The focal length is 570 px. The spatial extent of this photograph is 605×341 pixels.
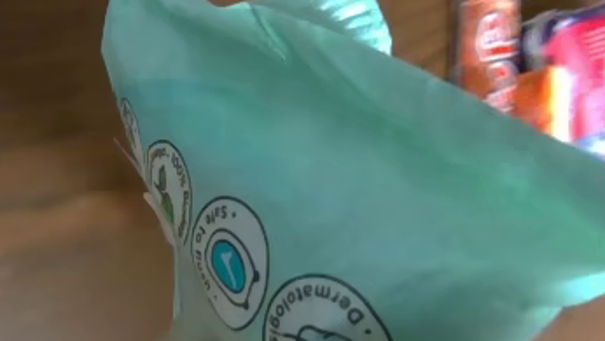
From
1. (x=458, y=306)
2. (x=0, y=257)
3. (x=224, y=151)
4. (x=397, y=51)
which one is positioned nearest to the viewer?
(x=458, y=306)

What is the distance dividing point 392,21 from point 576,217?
317mm

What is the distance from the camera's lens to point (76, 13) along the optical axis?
0.247m

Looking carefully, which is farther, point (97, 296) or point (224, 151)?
point (97, 296)

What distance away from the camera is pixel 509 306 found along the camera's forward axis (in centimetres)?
6.5

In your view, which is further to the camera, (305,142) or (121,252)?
(121,252)

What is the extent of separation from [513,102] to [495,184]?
1.154ft

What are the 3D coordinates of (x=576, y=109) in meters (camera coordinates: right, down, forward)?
(0.189, -0.042, 0.391)

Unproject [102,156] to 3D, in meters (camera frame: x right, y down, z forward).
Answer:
(-0.086, -0.006, 0.245)

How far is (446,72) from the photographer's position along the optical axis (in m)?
0.393

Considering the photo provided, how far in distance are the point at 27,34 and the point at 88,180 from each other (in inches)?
2.54

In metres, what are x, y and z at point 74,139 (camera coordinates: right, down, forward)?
(-0.096, -0.013, 0.239)

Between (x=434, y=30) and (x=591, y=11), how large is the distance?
0.403ft

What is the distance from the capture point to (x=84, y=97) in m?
0.244

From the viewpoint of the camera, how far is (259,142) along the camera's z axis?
0.083 m

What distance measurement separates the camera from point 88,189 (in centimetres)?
23.9

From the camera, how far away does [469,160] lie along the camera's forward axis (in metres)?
0.070

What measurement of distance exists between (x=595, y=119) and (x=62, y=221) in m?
0.354

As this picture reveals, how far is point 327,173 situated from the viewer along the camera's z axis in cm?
7.6

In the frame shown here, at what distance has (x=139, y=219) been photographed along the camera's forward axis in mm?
250

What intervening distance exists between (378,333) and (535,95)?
356mm

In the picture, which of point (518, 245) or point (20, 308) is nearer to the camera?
point (518, 245)

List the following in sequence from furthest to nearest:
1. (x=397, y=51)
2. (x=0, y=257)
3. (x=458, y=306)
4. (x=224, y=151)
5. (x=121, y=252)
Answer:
(x=397, y=51) → (x=121, y=252) → (x=0, y=257) → (x=224, y=151) → (x=458, y=306)
